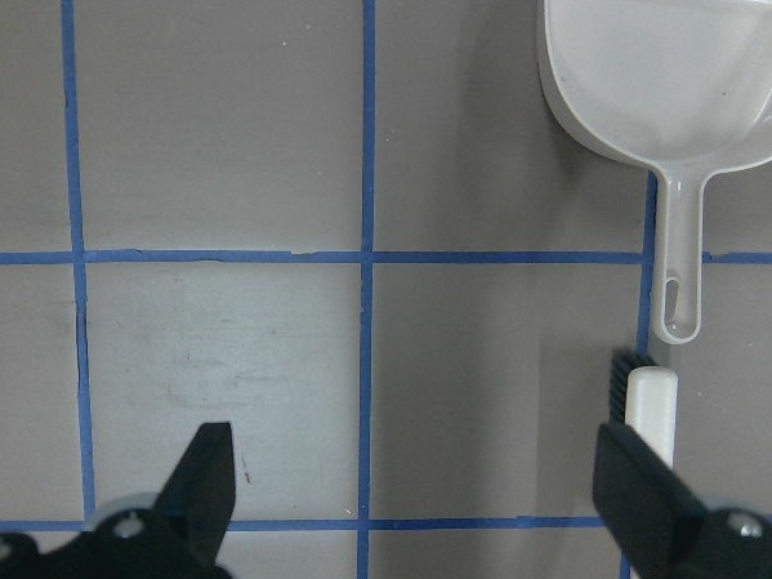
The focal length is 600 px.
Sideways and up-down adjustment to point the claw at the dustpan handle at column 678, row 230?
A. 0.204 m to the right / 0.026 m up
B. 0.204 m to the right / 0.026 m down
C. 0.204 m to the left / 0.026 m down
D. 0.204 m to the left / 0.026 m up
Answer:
A. 0.204 m to the right / 0.026 m up
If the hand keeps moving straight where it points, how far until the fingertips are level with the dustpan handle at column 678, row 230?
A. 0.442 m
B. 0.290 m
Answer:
B. 0.290 m
